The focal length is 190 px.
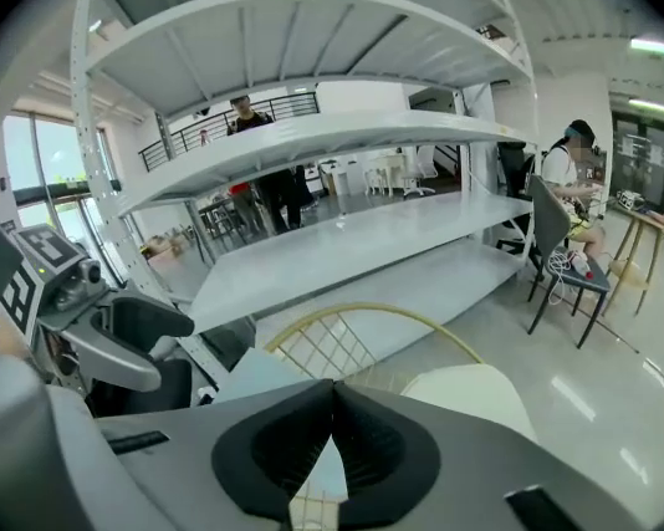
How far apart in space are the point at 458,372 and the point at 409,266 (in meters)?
1.088

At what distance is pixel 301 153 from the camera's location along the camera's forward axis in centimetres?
85.0

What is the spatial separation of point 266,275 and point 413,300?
2.707ft

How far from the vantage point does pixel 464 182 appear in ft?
4.477

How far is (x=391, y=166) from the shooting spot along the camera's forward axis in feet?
10.029

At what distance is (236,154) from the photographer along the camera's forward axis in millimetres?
346

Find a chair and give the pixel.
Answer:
(547, 234)

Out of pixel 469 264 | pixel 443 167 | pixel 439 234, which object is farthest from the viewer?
pixel 443 167

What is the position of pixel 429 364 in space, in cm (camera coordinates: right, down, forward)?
(49.4, 49.4, 80.1)

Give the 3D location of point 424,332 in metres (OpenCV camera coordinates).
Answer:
(0.451, 0.321, 0.817)

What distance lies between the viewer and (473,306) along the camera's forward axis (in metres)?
1.029

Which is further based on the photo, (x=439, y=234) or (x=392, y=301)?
(x=392, y=301)

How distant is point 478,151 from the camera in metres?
1.152

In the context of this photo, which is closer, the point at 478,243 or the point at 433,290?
the point at 433,290

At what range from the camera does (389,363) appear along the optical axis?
870 mm

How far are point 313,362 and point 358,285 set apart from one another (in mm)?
617

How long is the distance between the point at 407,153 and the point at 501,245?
2.351 meters

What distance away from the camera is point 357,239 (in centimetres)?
70.9
